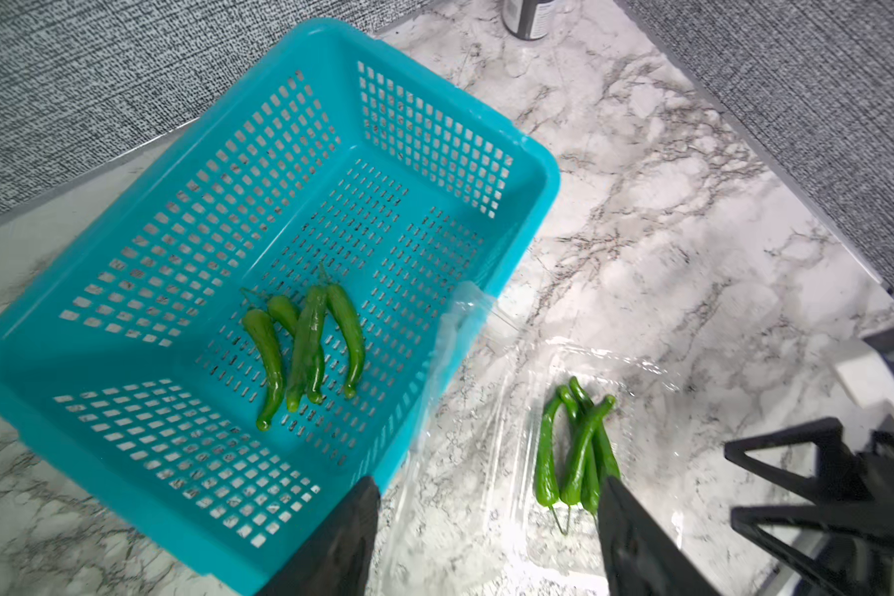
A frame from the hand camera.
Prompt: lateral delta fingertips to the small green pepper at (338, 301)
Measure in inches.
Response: 5.1 in to the left

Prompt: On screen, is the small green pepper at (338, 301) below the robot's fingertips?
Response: No

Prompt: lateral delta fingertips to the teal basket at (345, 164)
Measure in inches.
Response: 5.7 in to the left

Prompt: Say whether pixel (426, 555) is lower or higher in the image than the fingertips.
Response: Lower

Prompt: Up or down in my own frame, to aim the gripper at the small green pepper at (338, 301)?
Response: Down

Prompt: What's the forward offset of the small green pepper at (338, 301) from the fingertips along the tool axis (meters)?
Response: 0.215 m

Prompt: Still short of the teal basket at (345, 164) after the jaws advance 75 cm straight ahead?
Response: No

